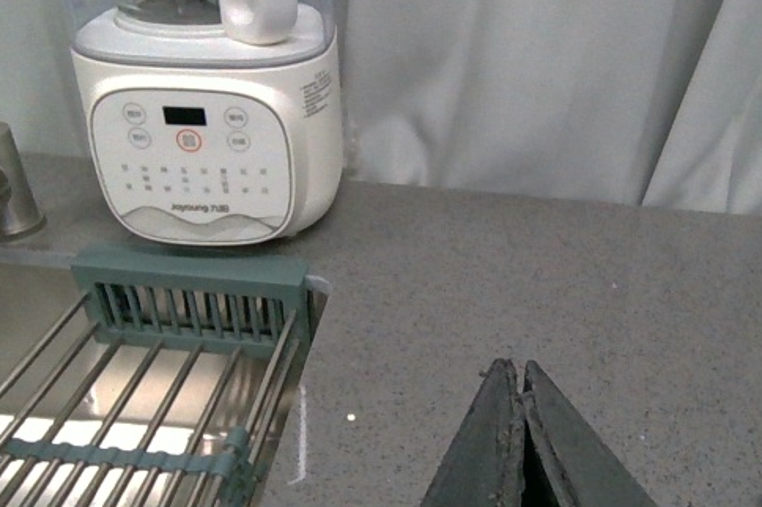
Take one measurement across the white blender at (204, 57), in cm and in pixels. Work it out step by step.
Actual span ≈ 19.1 cm
Edge pixels: (76, 68), (335, 46)
Apparent span = √((335 - 76)² + (68 - 46)²) = 260 px
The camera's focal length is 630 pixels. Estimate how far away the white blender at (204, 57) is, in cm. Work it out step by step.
Distance from the camera = focal length × actual span / apparent span = 630 × 19.1 / 260 = 46.3 cm
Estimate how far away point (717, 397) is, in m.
0.446
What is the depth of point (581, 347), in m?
0.481
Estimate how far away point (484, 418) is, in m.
0.081
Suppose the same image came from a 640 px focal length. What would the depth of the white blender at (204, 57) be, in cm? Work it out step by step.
Distance from the camera = focal length × actual span / apparent span = 640 × 19.1 / 260 = 47.0 cm
